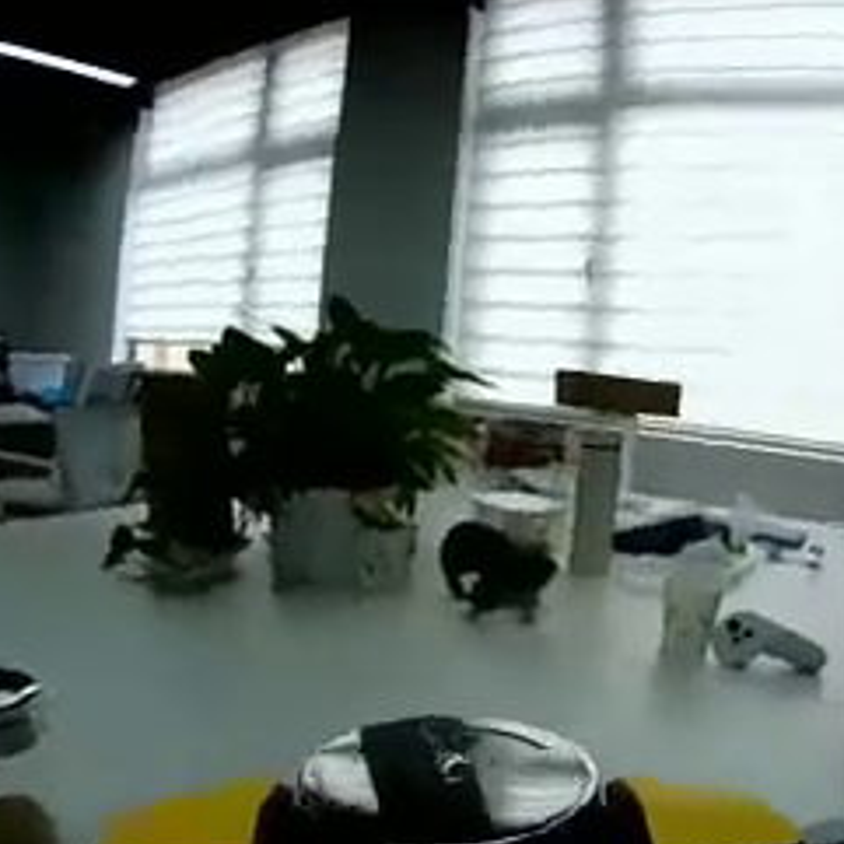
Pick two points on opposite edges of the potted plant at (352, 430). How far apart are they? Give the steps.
Physical size ≈ 33.9 cm
Opposite edges: (320, 330), (402, 584)
Size in pixels = √((402 − 320)² + (584 − 330)²) = 267 px
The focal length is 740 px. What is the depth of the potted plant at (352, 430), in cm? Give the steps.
Distance from the camera = focal length × physical size ÷ size in pixels = 740 × 33.9 ÷ 267 = 94.0 cm
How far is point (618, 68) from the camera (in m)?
2.324
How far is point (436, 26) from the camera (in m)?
2.643
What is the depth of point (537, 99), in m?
2.507
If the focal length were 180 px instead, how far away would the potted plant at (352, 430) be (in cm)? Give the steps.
Distance from the camera = focal length × physical size ÷ size in pixels = 180 × 33.9 ÷ 267 = 22.9 cm
